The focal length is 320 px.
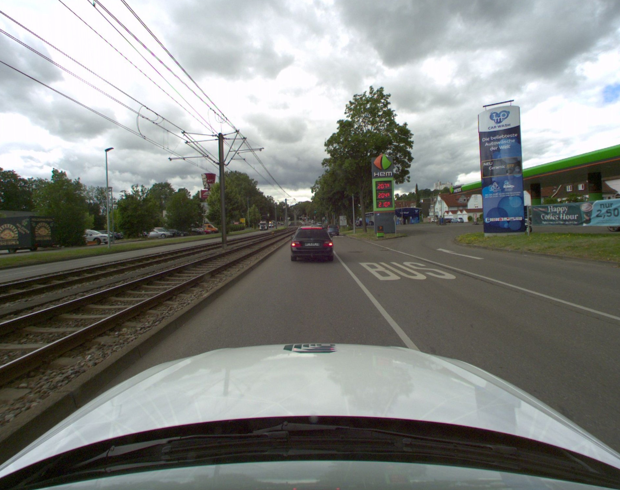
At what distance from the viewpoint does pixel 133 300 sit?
6569 mm

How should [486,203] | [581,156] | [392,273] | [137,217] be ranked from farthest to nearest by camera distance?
[137,217] → [581,156] → [486,203] → [392,273]

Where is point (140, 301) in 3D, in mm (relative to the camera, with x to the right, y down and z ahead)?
(-3472, 1133, 6518)

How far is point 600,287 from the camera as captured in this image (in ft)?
22.5

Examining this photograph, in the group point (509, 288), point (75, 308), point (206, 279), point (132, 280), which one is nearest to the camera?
point (75, 308)

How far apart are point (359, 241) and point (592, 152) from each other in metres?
18.4

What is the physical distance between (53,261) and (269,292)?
1860 cm

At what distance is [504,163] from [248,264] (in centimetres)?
1585

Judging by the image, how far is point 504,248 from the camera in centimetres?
1427

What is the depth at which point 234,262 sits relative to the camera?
12.1 meters

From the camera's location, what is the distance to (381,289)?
741cm

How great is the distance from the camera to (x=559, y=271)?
8.81 meters

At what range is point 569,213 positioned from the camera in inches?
547

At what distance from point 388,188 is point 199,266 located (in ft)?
76.3

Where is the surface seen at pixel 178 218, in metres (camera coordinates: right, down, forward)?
(-24.19, -4.77, 57.34)

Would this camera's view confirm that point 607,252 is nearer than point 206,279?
No

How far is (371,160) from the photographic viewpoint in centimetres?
3188

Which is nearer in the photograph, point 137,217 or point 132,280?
point 132,280

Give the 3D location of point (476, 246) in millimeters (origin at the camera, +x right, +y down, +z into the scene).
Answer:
(8595, 73, 16538)

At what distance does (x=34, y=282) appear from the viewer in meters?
9.04

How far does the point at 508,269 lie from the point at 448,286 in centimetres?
341

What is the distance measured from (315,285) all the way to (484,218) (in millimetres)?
15070

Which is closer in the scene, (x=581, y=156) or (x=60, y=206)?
(x=581, y=156)
